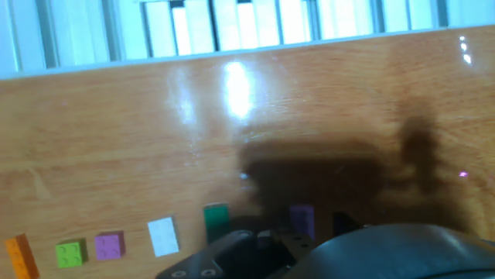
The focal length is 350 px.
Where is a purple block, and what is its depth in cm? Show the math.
Location: (302, 210)
Endpoints: (291, 222), (313, 222)
Span in pixels = 313 - 291 = 22 px
Actual span ~ 1.6 cm
Distance from the camera = focal length * actual span / span in pixels = 350 * 1.6 / 22 = 25.5 cm
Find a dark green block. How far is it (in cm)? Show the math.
Location: (217, 219)
Endpoints: (205, 224), (229, 221)
Span in pixels = sqrt((229 - 205)**2 + (224 - 221)**2) = 24 px
Actual span ~ 1.6 cm
Distance from the camera = focal length * actual span / span in pixels = 350 * 1.6 / 24 = 23.3 cm
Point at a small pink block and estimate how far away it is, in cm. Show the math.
Location: (109, 240)
Endpoints: (95, 247), (123, 244)
Span in pixels = sqrt((123 - 95)**2 + (247 - 244)**2) = 28 px
Actual span ~ 1.8 cm
Distance from the camera = focal length * actual span / span in pixels = 350 * 1.8 / 28 = 22.5 cm
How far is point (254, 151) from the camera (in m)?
0.245
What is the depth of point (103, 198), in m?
0.244
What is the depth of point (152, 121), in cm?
24.3
